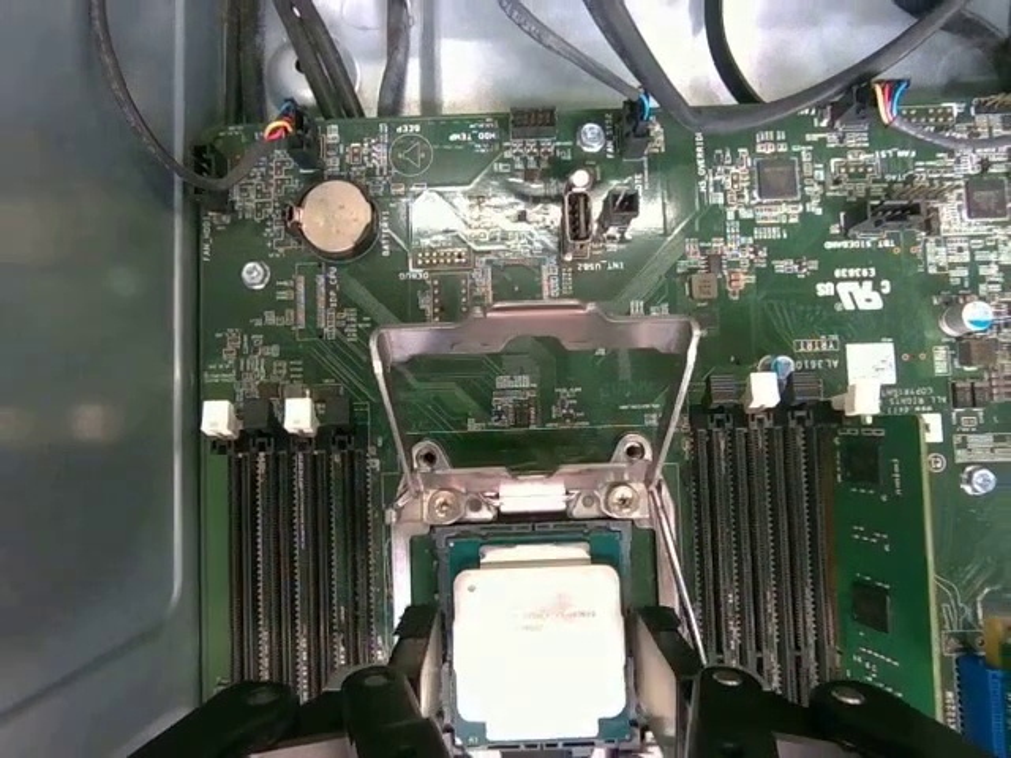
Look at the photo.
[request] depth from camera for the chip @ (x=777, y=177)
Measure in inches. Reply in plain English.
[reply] From the lens, the chip @ (x=777, y=177) is about 6.8 inches away.
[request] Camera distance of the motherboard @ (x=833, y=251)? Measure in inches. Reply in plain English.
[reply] In camera coordinates, the motherboard @ (x=833, y=251) has a depth of 6.8 inches.
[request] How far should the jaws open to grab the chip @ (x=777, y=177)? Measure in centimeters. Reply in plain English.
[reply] The width of the chip @ (x=777, y=177) is 1.2 centimeters.
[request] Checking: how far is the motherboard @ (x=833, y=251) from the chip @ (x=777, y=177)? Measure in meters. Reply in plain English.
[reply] As the crow flies, the motherboard @ (x=833, y=251) to the chip @ (x=777, y=177) is 0.026 meters.
